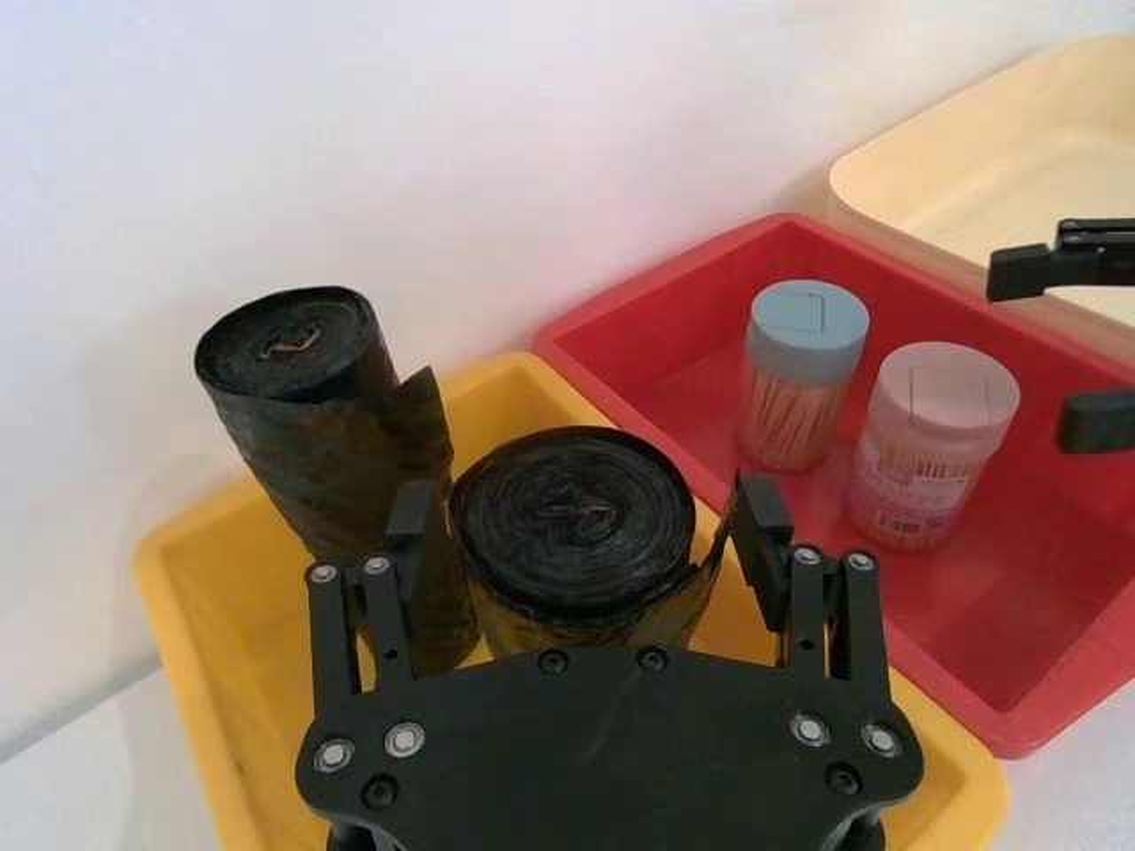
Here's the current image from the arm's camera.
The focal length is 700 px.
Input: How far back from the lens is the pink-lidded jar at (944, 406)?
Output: 26.1 cm
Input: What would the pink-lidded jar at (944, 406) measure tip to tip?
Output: 8.9 cm
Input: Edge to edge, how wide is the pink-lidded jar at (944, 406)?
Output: 4.6 cm
